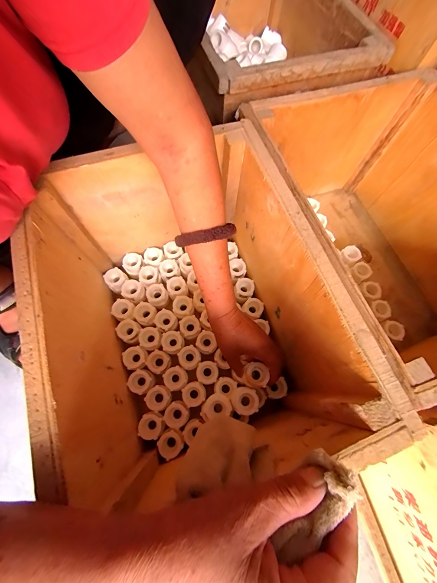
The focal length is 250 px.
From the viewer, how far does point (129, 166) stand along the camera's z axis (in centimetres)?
31.9

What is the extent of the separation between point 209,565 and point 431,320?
0.599 metres

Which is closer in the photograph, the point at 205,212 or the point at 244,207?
the point at 205,212

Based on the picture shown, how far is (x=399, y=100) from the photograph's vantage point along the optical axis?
434mm

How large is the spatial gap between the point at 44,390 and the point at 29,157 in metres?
0.209

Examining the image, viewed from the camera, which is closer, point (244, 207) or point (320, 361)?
point (320, 361)

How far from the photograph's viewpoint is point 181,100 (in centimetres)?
21.9

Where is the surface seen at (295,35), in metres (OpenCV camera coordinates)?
(0.186, -0.615, 0.594)

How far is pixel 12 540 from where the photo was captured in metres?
0.145

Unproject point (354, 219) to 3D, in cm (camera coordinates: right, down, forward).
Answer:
(33.3, -17.6, 60.5)

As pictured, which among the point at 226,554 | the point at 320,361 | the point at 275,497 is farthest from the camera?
the point at 320,361

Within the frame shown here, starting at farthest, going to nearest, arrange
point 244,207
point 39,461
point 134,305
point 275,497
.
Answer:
1. point 134,305
2. point 244,207
3. point 39,461
4. point 275,497

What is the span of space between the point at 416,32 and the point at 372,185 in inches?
9.70

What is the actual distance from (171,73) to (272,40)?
2.248 feet

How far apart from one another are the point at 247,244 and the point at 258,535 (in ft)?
1.262

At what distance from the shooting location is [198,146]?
0.817 ft

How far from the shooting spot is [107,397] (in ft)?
1.056

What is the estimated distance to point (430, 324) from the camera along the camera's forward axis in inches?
20.52

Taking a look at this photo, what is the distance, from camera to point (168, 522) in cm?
14.9

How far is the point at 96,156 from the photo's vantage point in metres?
0.299

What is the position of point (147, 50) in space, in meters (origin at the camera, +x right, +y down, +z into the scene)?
(-0.052, -0.177, 0.181)

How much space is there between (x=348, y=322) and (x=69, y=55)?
312 mm

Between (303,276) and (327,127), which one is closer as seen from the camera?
(303,276)
